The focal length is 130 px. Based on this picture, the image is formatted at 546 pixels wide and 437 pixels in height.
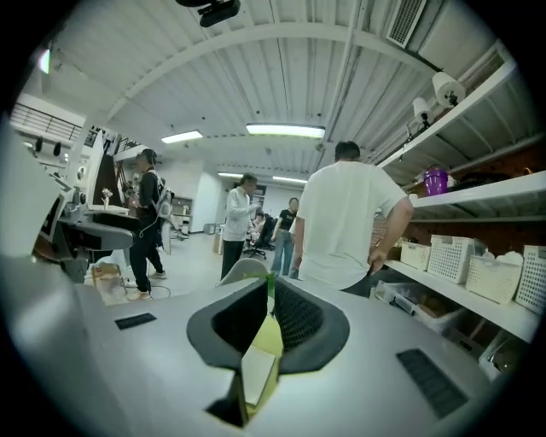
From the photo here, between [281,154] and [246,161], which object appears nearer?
[281,154]

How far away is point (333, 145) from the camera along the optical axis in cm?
242.2

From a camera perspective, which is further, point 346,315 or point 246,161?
point 246,161

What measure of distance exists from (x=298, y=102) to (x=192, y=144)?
319.1 centimetres

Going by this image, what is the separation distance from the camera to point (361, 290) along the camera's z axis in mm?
590

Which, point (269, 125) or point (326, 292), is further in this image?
point (269, 125)

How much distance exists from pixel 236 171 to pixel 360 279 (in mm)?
5002

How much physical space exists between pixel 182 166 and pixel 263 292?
565.9 centimetres

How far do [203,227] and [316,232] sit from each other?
4998 mm

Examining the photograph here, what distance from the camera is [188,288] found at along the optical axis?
149.2cm

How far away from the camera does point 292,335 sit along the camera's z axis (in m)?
0.073

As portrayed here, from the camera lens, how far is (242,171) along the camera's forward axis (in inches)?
185.35

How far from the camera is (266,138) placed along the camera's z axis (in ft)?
8.706

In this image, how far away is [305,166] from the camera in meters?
3.809

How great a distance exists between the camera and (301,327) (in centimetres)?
6.6

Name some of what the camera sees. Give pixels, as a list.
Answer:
- notebook (253, 374)

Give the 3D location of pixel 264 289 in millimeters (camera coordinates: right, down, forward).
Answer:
(-8, 59, 95)

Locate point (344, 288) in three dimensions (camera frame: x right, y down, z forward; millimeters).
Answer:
(381, 391, 592)
